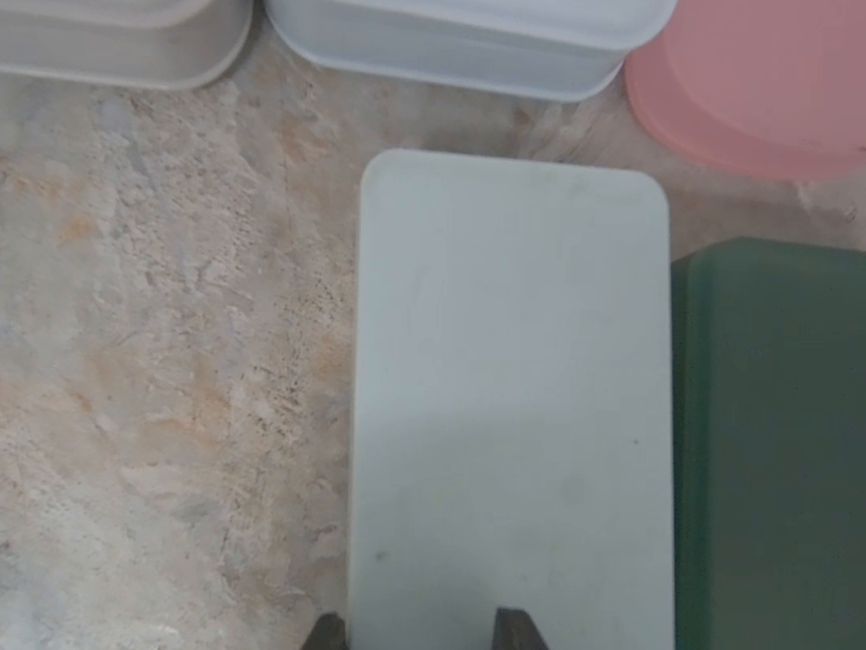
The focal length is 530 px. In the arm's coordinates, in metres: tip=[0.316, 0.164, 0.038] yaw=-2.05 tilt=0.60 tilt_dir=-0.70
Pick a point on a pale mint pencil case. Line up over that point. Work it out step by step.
Pale mint pencil case: pixel (513, 363)
Spot straight below the gripper: (426, 630)
Offset right in the image ≈ 0.015 m
Offset up in the image ≈ 0.044 m
Image right, in the arm's axes = (cos(yaw), sin(yaw)) = (cos(-2.05), sin(-2.05)) = (-0.461, -0.887)
Image up, in the arm's axes = (-sin(yaw), cos(yaw)) = (0.887, -0.461)
Move = offset right × image right + offset up × image up = 0.015 × (-0.461, -0.887) + 0.044 × (0.887, -0.461) = (0.032, -0.034) m
Target = tip + move = (0.316, 0.164) + (0.032, -0.034) = (0.348, 0.130) m
Length of the move = √(0.032² + (-0.034)²) = 0.047 m
Lined up before the move (within 0.02 m)? 0.047 ≥ 0.02, so no
